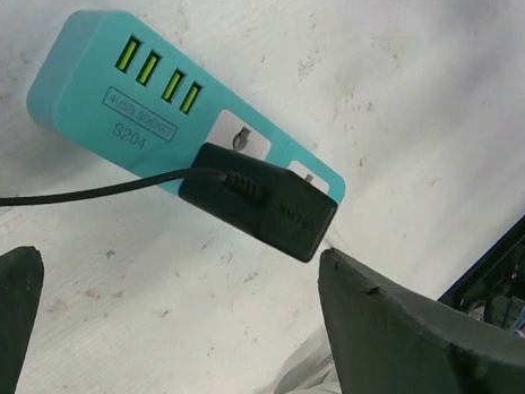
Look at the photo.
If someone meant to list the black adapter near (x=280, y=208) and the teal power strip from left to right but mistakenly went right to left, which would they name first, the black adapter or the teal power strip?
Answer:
The black adapter.
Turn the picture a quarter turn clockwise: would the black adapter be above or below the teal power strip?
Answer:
Below.
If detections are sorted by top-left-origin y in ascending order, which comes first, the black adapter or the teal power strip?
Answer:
The teal power strip.
